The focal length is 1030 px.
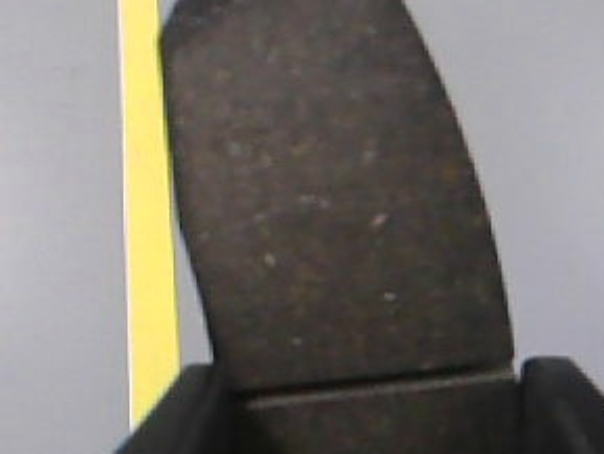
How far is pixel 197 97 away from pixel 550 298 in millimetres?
1144

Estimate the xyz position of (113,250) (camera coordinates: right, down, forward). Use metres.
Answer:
(-0.220, 0.026, 1.233)

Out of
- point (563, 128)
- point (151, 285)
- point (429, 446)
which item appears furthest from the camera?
point (563, 128)

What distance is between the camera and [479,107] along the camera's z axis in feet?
4.458

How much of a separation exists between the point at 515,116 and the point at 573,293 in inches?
10.54

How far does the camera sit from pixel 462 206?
0.118 meters

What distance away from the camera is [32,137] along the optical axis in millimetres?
1310

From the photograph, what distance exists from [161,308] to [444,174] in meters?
1.094

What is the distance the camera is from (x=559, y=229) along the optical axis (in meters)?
1.268

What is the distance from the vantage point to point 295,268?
11.8 centimetres

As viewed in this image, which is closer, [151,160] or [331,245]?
[331,245]

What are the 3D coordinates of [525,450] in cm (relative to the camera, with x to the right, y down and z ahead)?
(2.4, 2.4, 11.1)

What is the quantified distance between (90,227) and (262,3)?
1151mm

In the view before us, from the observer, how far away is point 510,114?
1.357 m

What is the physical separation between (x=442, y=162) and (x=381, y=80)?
12 millimetres

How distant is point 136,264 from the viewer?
1.223 meters

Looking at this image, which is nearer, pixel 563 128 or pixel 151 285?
pixel 151 285

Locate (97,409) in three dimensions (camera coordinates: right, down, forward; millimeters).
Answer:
(-218, 194, 1135)

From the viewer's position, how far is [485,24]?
143.7 centimetres

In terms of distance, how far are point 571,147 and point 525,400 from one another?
50.06 inches

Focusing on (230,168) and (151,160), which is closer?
(230,168)

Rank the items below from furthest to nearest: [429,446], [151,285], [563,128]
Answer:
[563,128] → [151,285] → [429,446]

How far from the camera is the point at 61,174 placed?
4.207 feet
